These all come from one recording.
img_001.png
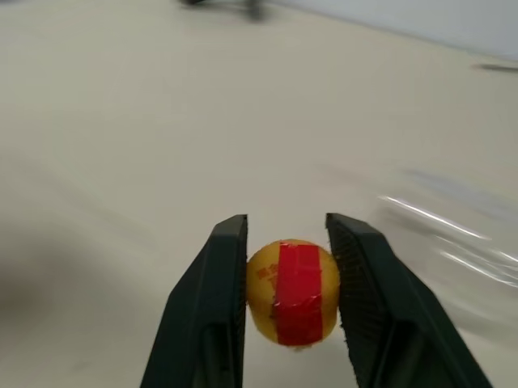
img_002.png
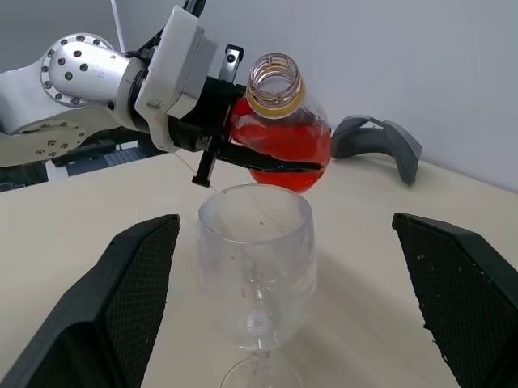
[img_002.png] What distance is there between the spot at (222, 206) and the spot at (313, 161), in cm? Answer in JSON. {"estimate_cm": 8.0}
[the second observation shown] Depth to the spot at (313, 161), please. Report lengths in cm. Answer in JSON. {"estimate_cm": 22.6}
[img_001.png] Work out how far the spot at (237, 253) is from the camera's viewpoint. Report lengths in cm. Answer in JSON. {"estimate_cm": 7.0}
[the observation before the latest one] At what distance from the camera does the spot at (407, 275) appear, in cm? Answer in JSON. {"estimate_cm": 6.6}
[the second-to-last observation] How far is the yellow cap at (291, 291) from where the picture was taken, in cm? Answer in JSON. {"estimate_cm": 7.5}
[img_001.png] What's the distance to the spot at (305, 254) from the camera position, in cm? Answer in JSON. {"estimate_cm": 8.2}
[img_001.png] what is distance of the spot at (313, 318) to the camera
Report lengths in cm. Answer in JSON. {"estimate_cm": 7.4}
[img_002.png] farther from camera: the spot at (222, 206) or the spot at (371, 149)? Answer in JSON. {"estimate": "spot at (371, 149)"}
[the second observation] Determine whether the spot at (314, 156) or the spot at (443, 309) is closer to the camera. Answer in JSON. {"estimate": "spot at (443, 309)"}
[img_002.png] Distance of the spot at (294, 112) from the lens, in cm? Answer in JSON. {"estimate_cm": 19.8}
